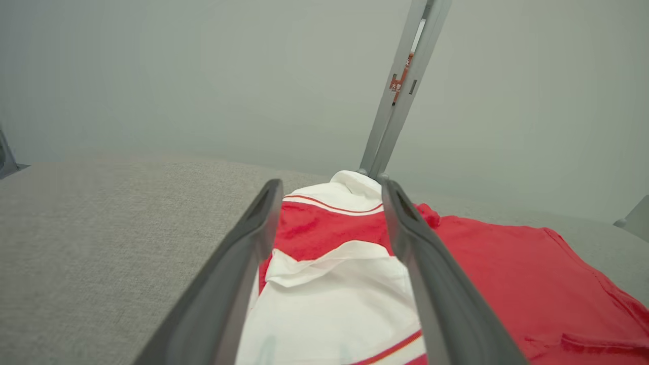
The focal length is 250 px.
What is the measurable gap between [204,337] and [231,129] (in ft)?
2.042

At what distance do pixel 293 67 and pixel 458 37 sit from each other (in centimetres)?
37.0

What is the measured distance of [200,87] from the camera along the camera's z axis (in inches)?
22.19

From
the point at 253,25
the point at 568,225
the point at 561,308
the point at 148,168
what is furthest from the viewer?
the point at 253,25

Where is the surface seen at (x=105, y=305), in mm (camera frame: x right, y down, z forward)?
(-149, 89, 158)

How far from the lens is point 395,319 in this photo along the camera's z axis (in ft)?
0.597

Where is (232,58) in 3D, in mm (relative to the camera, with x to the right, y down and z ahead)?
(-203, -255, 535)

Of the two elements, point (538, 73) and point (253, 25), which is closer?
point (253, 25)

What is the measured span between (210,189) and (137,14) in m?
0.468

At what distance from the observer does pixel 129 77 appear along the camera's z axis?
54.3 cm

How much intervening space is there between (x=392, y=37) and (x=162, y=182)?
51.7 cm

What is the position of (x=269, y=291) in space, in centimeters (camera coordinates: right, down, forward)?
(-4.2, 8.7, 18.2)

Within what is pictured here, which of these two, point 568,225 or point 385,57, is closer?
point 568,225

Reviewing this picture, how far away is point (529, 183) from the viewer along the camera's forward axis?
732mm

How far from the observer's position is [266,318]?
16.6cm

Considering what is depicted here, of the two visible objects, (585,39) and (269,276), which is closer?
(269,276)

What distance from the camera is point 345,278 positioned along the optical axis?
20.1cm

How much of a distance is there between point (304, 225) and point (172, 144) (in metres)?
0.557

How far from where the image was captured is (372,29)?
1.699ft

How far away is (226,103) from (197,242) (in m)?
0.452

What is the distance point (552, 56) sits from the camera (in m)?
0.556

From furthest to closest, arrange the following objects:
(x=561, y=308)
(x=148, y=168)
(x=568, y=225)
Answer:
(x=568, y=225) > (x=148, y=168) > (x=561, y=308)

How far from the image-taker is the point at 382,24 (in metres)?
0.514
